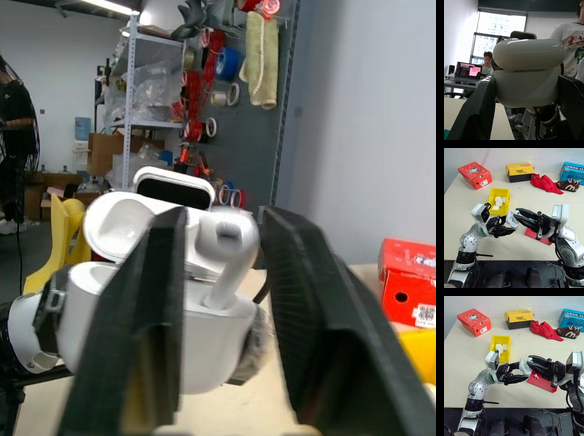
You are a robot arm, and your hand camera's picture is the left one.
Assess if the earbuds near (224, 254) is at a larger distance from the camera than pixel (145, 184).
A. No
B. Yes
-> A
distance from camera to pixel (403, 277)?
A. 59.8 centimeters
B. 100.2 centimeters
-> A
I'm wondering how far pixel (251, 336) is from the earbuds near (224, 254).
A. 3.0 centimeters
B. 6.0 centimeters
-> A
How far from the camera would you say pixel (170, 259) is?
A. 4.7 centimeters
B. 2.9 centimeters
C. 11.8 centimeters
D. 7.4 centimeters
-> D
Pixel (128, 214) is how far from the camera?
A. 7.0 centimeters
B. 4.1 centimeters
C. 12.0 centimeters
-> C
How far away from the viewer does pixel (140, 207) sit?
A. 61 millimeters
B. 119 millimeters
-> B
